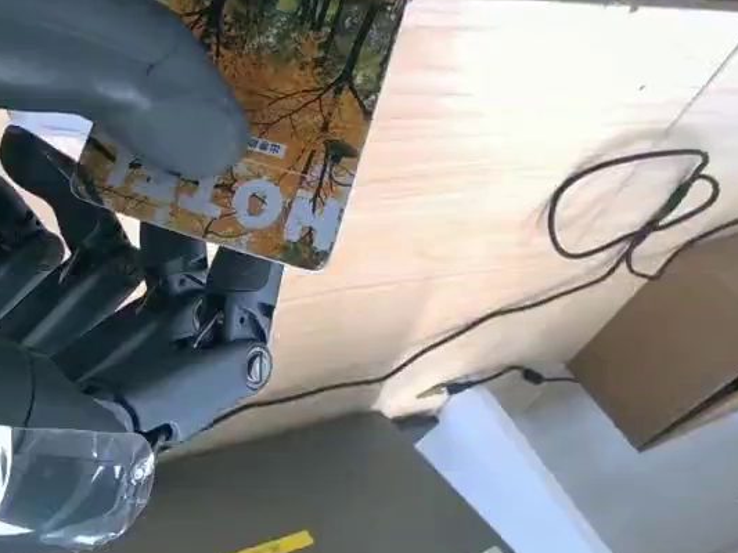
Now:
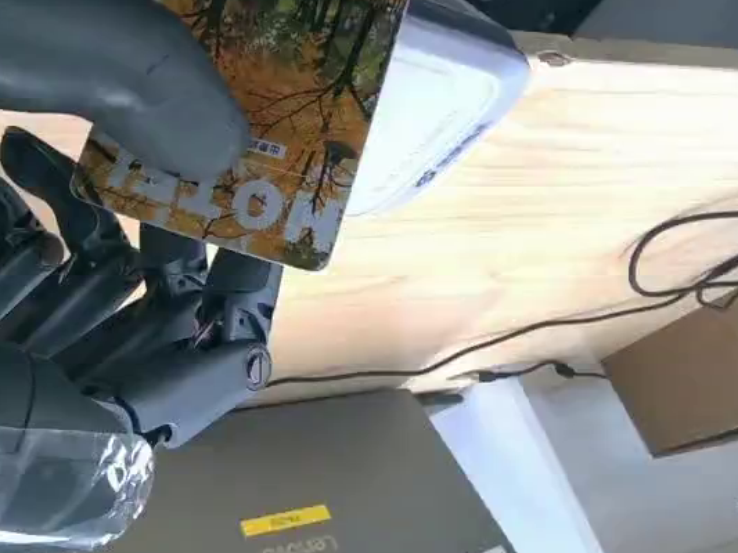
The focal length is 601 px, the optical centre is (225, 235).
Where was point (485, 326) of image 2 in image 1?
[438, 322]
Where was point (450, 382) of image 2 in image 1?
[422, 400]
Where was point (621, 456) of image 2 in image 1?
[613, 465]
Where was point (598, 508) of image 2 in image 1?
[603, 520]
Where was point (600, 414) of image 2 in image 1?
[581, 423]
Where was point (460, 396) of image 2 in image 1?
[436, 417]
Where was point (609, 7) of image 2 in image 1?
hidden
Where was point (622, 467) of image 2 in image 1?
[617, 476]
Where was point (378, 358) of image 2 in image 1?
[343, 368]
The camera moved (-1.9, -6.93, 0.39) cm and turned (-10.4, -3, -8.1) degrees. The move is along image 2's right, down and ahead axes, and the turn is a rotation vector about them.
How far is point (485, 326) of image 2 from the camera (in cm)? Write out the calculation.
Match in image 1: (438, 322)
Lens distortion: small
Corrected for the turn = (438, 322) rotated by (10.4, 3, 8.1) degrees = (464, 245)
Shift in y = 245 - 326 = -81 px
Pixels from centre = 245 - 235 = 10 px
Depth = (focal length * move down - pixels from centre * move ahead) / shift = (601 * (-6.93) - 10 * 0.39) / (-81) = (-4164.93 - 3.9) / (-81) = -4168.83 / (-81) = 51.5 cm
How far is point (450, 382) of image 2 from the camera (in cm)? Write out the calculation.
Match in image 1: (422, 400)
Lens distortion: small
Corrected for the turn = (422, 400) rotated by (10.4, 3, 8.1) degrees = (432, 317)
Shift in y = 317 - 382 = -65 px
Pixels from centre = 317 - 235 = 82 px
Depth = (focal length * move down - pixels from centre * move ahead) / shift = (601 * (-6.93) - 82 * 0.39) / (-65) = (-4164.93 - 31.98) / (-65) = -4196.91 / (-65) = 64.6 cm
